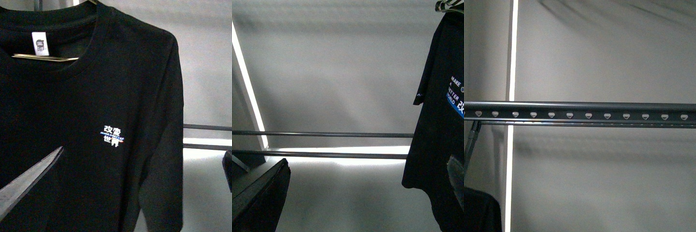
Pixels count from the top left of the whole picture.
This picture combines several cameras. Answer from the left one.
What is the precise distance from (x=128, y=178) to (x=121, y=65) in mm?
197

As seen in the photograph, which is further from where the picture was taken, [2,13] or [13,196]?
[2,13]

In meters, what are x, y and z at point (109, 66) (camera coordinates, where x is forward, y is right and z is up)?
(0.271, -0.009, 0.069)

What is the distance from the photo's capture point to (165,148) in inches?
12.61

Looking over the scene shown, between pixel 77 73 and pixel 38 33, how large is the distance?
0.245 feet

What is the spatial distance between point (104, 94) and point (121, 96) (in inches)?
0.96

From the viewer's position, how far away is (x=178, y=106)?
0.30m

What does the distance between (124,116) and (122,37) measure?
0.11 m

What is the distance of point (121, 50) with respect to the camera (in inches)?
10.50

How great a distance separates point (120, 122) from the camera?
30.3 cm

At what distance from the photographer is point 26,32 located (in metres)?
0.26

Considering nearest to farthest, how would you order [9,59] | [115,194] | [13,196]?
1. [13,196]
2. [9,59]
3. [115,194]

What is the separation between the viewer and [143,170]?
34.0 centimetres

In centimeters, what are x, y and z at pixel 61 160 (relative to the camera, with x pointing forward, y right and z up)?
(9.3, -2.6, -2.1)

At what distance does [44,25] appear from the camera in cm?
26.5

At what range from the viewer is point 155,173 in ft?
1.09
